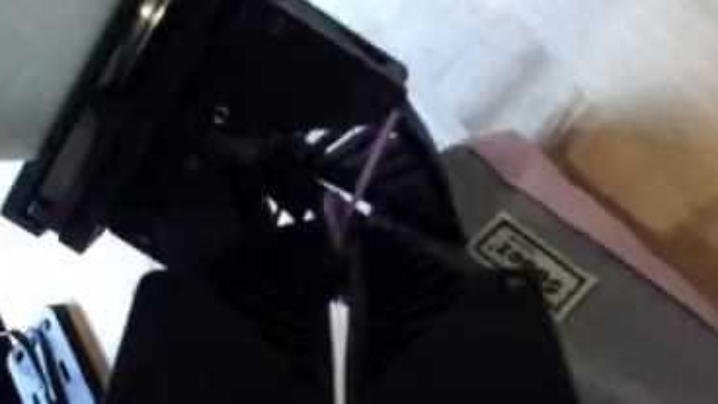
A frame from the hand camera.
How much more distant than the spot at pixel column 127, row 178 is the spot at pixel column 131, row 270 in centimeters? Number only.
24.0
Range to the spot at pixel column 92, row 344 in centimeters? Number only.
45.4
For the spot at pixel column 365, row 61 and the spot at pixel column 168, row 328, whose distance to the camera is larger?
spot at pixel column 365, row 61
